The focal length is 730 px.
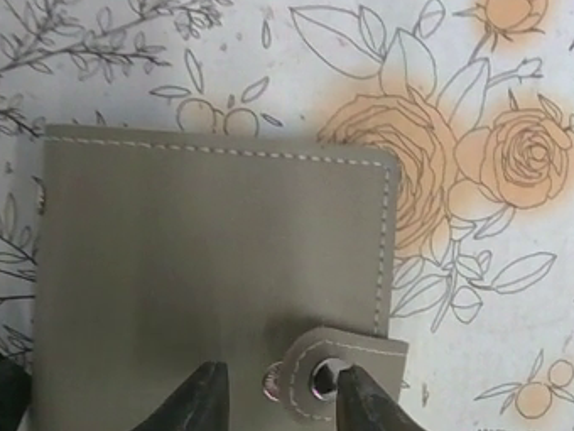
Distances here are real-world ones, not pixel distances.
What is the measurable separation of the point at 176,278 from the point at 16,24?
0.064 m

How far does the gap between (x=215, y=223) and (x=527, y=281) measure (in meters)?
0.092

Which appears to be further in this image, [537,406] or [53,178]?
[537,406]

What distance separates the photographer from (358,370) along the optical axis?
13.7 cm

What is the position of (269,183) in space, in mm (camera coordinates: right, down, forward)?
(-4, -7, 159)

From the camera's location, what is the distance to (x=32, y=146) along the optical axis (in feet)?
0.530

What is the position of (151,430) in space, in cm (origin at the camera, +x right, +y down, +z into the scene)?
(-2.0, 3.1, 10.2)

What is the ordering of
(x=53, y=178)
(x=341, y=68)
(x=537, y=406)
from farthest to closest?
1. (x=537, y=406)
2. (x=341, y=68)
3. (x=53, y=178)

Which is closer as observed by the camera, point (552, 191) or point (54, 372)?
point (54, 372)

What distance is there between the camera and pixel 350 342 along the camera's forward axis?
162 mm

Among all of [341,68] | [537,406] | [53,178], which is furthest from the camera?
[537,406]

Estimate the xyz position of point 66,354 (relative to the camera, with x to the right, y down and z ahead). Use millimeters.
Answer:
(-46, 29, 151)

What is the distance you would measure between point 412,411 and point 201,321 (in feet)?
0.224

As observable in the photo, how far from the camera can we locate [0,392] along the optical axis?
14.6 cm

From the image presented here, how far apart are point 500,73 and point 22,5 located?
0.380 feet

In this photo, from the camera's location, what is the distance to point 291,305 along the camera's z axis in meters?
0.162

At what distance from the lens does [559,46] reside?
0.197m

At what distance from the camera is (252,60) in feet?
0.572

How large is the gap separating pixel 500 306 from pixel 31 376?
4.74 inches

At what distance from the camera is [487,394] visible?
0.642 ft

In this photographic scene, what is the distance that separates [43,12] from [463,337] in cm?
12.9

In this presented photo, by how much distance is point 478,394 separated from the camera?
195 millimetres

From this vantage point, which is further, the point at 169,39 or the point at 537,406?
the point at 537,406
